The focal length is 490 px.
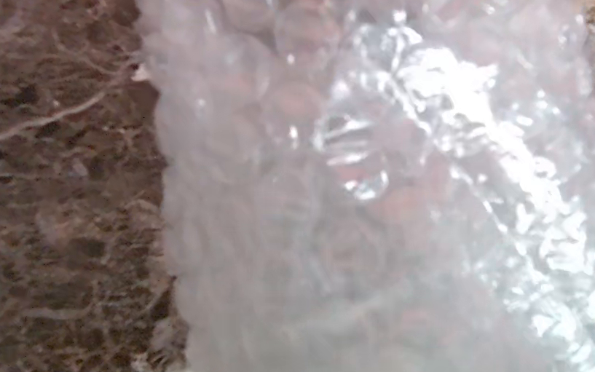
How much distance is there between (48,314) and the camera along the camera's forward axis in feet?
0.419

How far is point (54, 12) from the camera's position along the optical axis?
13.1 centimetres

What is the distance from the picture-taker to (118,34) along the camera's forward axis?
134 millimetres

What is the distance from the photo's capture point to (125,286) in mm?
132

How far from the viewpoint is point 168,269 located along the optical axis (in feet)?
0.440

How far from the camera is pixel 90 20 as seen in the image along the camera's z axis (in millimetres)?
132

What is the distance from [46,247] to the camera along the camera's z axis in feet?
0.421

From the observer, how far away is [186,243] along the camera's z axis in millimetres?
134

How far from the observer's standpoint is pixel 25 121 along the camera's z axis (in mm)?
128
